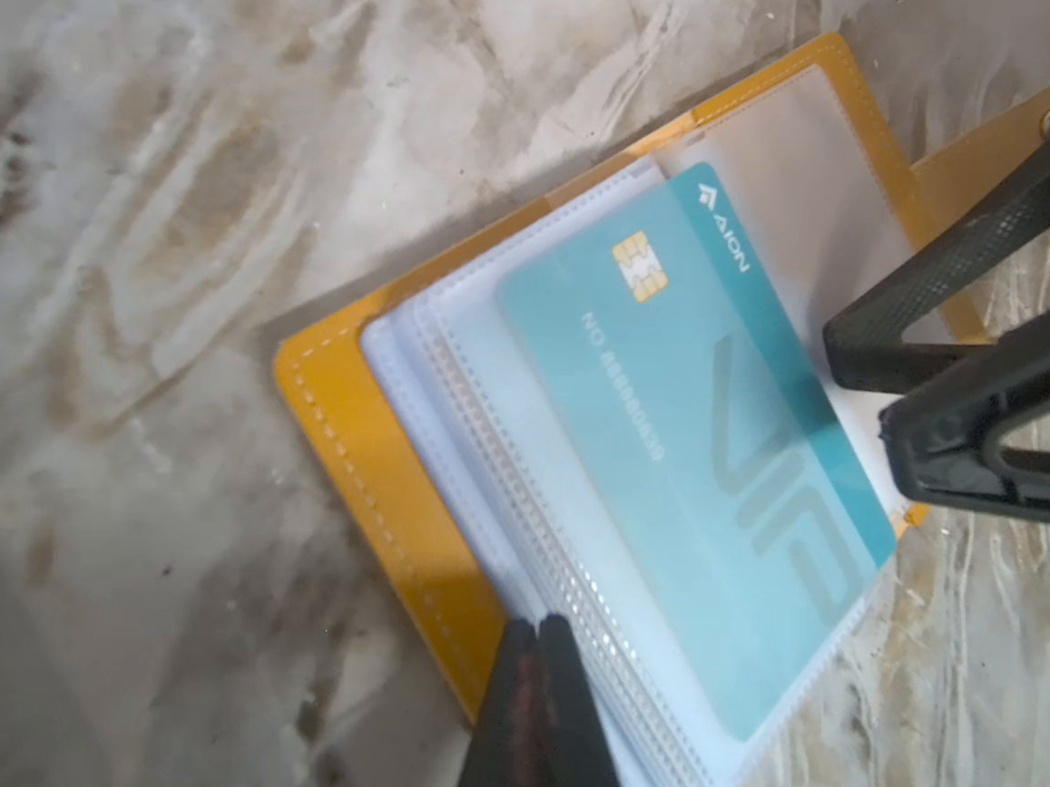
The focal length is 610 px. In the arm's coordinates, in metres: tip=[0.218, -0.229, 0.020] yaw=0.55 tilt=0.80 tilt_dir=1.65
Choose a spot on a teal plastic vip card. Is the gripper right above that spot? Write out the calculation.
Teal plastic vip card: at (694, 434)
Spot straight below the gripper: (497, 644)
Offset right in the image ≈ 0.032 m
Offset up in the image ≈ 0.032 m
Image right, in the arm's axes = (cos(yaw), sin(yaw)) = (cos(0.55), sin(0.55)) = (0.853, 0.523)
Image up, in the arm's axes = (-sin(yaw), cos(yaw)) = (-0.523, 0.853)
Move = offset right × image right + offset up × image up = 0.032 × (0.853, 0.523) + 0.032 × (-0.523, 0.853) = (0.011, 0.044) m
Target = tip + move = (0.218, -0.229) + (0.011, 0.044) = (0.229, -0.185) m
Distance to move = √(0.011² + 0.044²) = 0.045 m
Lined up (within 0.02 m)? 0.045 ≥ 0.02, so no
